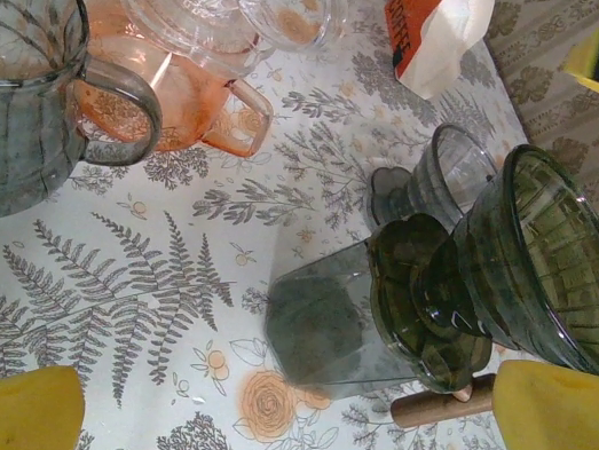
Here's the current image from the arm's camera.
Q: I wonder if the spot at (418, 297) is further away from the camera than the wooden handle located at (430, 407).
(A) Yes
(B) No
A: B
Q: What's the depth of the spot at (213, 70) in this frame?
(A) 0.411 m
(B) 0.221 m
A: B
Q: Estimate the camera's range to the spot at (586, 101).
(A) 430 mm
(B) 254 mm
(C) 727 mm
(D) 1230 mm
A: C
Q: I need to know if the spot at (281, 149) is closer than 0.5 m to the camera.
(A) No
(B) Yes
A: B
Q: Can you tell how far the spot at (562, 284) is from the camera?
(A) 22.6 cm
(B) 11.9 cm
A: A
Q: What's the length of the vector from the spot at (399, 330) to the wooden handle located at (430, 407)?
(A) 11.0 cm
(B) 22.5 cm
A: A
